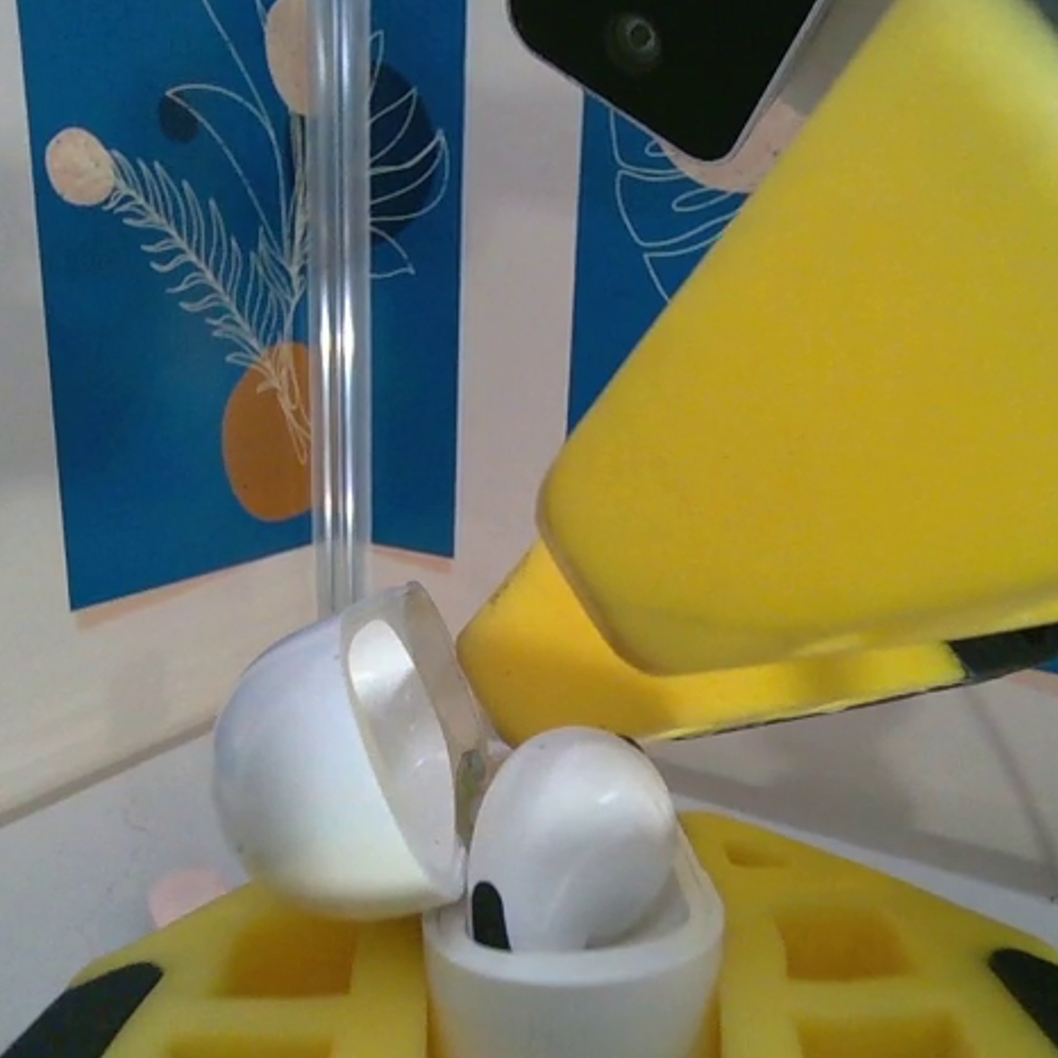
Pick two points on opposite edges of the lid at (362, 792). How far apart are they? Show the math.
Actual size ≈ 2.0 cm
Edges: (294, 635), (415, 911)
Size in pixels = √((415 − 294)² + (911 − 635)²) = 301 px
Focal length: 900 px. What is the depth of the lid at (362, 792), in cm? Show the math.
Distance = focal length × actual size ÷ size in pixels = 900 × 2.0 ÷ 301 = 6.0 cm
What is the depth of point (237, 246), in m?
0.732
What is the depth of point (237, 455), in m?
0.763
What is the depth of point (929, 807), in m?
0.665
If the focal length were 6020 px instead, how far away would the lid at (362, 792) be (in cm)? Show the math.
Distance = focal length × actual size ÷ size in pixels = 6020 × 2.0 ÷ 301 = 40.0 cm
